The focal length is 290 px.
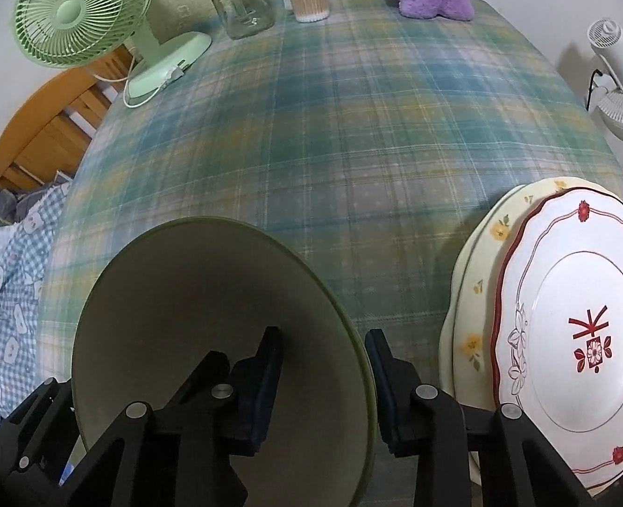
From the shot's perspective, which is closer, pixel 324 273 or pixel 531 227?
pixel 531 227

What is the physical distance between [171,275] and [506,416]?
129 mm

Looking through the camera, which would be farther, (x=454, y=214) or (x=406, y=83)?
(x=406, y=83)

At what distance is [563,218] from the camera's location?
11.5cm

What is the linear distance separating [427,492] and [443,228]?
6.56 inches

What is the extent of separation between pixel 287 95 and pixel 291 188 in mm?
120

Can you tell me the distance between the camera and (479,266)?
0.411 feet

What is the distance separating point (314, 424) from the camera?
100 mm

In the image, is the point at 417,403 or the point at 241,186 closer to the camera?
the point at 417,403

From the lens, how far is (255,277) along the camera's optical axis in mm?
102

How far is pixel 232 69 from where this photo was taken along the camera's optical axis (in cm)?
30.8

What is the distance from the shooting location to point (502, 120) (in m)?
0.200

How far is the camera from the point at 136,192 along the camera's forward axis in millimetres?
261

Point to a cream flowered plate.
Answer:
(479, 280)

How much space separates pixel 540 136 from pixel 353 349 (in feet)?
0.874

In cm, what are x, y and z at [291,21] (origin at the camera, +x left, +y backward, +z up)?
(3.6, -33.8, 35.8)

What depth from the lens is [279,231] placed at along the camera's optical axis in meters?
0.204

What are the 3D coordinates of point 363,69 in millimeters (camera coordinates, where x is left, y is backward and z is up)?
(-52, -255, 193)
